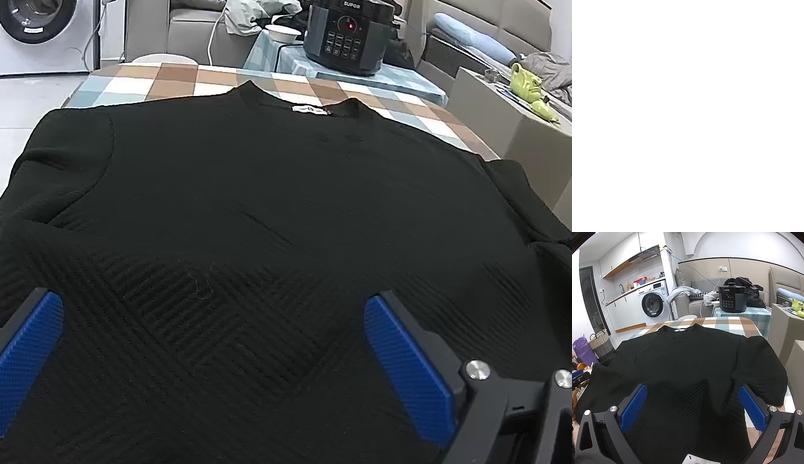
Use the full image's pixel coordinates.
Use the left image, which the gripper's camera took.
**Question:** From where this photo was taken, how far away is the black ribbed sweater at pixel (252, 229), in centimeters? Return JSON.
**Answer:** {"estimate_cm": 32.5}

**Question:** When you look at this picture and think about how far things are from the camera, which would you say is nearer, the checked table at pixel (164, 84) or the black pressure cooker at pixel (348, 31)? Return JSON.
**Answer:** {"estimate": "checked table"}

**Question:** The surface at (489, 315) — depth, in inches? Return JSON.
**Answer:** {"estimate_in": 12.1}

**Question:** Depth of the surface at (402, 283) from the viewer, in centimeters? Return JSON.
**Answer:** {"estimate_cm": 31.3}

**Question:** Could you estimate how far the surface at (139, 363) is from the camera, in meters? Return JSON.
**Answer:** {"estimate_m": 0.199}

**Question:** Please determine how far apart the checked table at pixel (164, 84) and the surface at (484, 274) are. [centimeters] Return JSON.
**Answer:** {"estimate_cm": 56.8}

